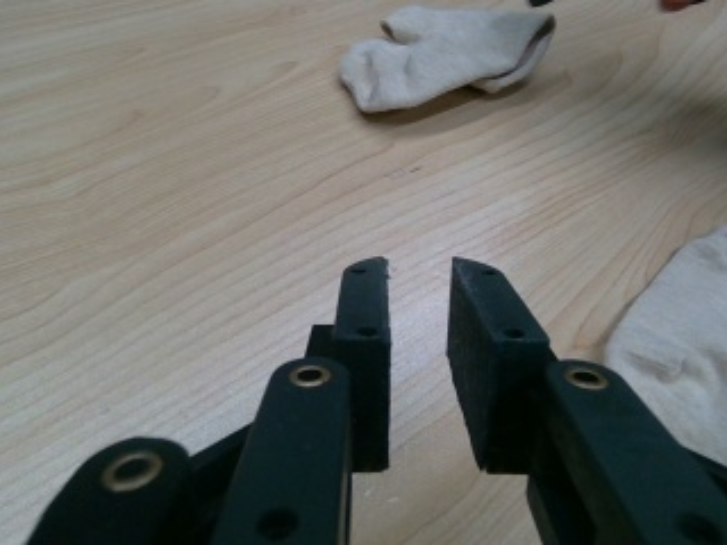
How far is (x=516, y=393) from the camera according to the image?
77 mm

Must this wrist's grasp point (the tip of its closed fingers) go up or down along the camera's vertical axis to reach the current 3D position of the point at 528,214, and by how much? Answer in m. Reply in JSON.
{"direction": "up", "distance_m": 0.033}

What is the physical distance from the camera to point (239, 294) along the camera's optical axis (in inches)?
7.31

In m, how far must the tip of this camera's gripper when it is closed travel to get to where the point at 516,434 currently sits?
0.041

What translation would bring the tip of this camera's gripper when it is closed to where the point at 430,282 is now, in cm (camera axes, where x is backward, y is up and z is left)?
(-7.9, 0.4, -1.5)

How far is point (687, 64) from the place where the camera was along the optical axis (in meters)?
0.307

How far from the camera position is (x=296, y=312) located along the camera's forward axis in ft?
0.596

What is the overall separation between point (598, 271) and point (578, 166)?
6.7 cm

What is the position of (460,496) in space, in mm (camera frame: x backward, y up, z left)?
(-144, -66, -28)

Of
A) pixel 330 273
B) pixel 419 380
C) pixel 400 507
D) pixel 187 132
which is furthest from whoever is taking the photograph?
pixel 187 132

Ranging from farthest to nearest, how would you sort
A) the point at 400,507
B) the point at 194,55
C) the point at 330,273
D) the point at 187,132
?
the point at 194,55, the point at 187,132, the point at 330,273, the point at 400,507

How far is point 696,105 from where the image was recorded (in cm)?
27.8

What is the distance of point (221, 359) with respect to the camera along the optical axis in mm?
169

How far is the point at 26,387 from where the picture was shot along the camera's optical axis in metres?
0.160

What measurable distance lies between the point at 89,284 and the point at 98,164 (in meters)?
0.072

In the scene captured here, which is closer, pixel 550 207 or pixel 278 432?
pixel 278 432

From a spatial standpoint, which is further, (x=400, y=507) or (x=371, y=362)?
(x=400, y=507)

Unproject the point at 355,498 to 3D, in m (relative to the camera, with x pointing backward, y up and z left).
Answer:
(-0.143, -0.066, 0.002)

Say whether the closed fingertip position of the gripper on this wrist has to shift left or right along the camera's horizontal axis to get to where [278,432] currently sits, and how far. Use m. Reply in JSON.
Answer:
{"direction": "left", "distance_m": 0.022}

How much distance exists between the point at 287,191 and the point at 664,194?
17.6 cm

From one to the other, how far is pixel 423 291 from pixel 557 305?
52 mm

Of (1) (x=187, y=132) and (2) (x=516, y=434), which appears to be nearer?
(2) (x=516, y=434)

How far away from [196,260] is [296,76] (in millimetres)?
141

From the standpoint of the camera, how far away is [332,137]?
0.247 metres

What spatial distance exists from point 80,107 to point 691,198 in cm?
30.6

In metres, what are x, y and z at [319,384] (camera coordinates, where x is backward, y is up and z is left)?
(-0.070, -0.016, 0.006)

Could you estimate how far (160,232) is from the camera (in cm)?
20.4
